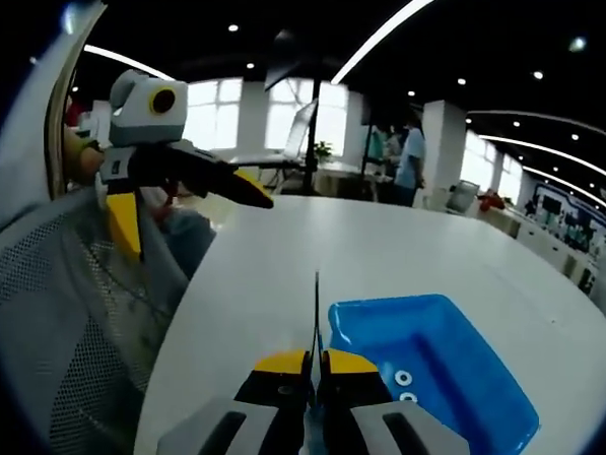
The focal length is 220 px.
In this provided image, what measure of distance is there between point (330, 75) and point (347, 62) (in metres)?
0.882

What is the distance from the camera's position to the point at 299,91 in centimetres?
372.6

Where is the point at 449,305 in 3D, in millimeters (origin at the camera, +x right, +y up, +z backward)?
(135, -69, -154)

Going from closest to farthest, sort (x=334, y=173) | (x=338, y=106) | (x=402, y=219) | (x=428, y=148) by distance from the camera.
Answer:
(x=402, y=219), (x=334, y=173), (x=428, y=148), (x=338, y=106)

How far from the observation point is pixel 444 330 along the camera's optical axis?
0.150 m

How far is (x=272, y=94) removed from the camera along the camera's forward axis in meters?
3.719

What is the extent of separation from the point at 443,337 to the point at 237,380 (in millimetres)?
185

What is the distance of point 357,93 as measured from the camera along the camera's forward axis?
3.789 meters

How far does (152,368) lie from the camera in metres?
0.120

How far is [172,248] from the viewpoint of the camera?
0.676m

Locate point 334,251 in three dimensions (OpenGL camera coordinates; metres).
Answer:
(0.053, -0.040, -0.355)

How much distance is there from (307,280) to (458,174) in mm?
4276

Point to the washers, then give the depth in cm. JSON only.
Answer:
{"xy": [401, 382], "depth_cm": 12.8}

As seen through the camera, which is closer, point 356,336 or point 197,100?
point 356,336

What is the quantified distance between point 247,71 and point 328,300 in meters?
4.712

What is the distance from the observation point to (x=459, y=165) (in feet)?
10.264

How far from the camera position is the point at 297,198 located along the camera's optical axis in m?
0.683

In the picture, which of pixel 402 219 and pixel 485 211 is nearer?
pixel 402 219
